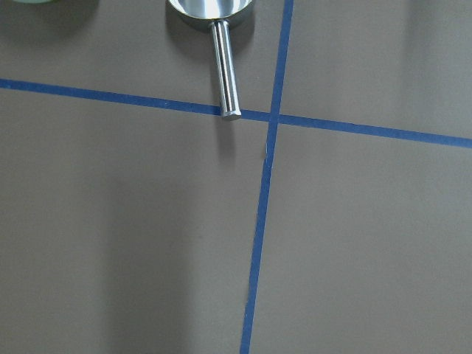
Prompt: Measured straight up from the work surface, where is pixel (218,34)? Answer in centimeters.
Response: 4.6 cm

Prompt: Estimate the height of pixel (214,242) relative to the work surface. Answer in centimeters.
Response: 0.0 cm

